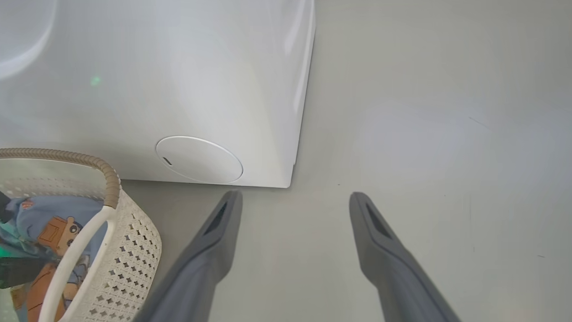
Q: From the camera's point of view, is the spot at pixel <62, 156> more than 9 inches away?
A: yes
Q: Has the round cover near <198, 159> got more than 30 inches of space between it and the camera?
A: no
Q: Judging from the image, how far is the spot at pixel <229, 63> from the spot at pixel <497, 280>? Use inches. Number only.
A: 13.5
Q: Need depth of the spot at pixel <497, 280> from the camera. Use inches. Number only.
A: 11.3
Q: From the viewpoint of this shot, is the washer near <154, 66> under 4 inches away?
A: no
Q: How far does the spot at pixel <80, 3> lie from the point of view of this shot? Use inches. Number only.
A: 6.7
Q: In this picture, how far from the camera is the spot at pixel <399, 266>? Use inches. Number only.
A: 2.7
